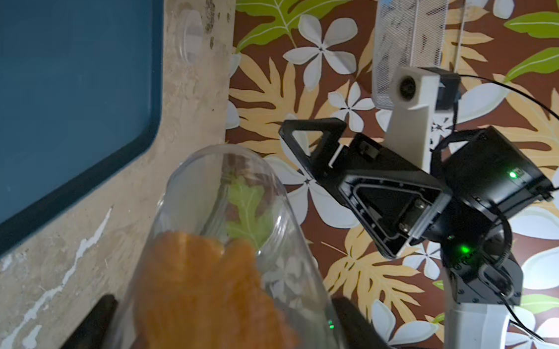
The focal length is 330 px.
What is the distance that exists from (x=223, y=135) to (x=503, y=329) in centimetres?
49.4

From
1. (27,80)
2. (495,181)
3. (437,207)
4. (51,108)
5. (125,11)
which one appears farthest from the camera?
(495,181)

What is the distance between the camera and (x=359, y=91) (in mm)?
704

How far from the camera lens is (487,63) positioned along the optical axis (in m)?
0.658

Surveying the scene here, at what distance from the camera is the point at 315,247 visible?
0.837 meters

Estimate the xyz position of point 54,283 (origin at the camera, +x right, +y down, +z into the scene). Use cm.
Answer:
(-17.0, 7.7, 23.6)

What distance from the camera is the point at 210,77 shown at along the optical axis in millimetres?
523

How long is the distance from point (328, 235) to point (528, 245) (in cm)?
37.7

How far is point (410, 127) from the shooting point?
324 millimetres

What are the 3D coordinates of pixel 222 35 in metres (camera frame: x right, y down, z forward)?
(-0.101, -0.230, 0.554)

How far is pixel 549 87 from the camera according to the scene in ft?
2.174

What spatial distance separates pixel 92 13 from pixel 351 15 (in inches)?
21.80

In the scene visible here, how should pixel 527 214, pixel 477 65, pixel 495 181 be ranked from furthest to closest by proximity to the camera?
pixel 527 214 → pixel 477 65 → pixel 495 181

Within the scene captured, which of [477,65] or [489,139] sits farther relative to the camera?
[477,65]

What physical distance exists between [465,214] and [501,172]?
56 mm

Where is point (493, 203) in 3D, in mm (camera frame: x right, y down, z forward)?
(194, 22, 356)

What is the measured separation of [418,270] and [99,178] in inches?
29.36

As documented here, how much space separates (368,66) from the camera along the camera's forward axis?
26.94 inches

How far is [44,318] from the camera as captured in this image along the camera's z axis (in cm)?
23.4

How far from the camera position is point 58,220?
0.226 metres

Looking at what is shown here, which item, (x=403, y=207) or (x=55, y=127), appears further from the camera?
(x=403, y=207)

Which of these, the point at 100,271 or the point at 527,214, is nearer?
the point at 100,271

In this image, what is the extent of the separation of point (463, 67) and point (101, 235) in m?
0.668
